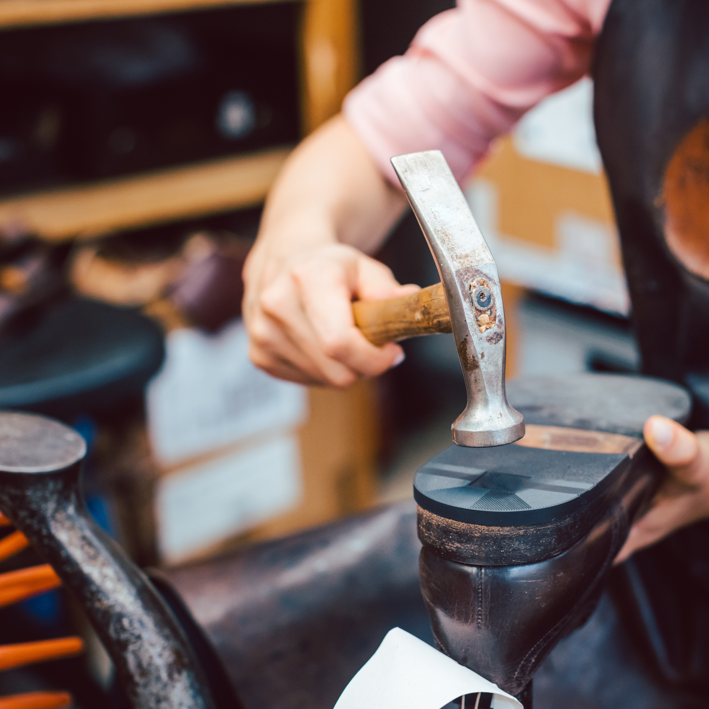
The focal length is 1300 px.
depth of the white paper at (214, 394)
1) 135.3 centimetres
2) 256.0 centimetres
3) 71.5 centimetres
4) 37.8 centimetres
1
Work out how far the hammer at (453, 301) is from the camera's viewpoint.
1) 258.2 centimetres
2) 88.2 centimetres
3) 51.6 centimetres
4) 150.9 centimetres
3
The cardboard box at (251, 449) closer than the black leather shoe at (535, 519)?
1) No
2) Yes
1
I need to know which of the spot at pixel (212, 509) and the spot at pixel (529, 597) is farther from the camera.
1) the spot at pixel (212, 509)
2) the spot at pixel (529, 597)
1
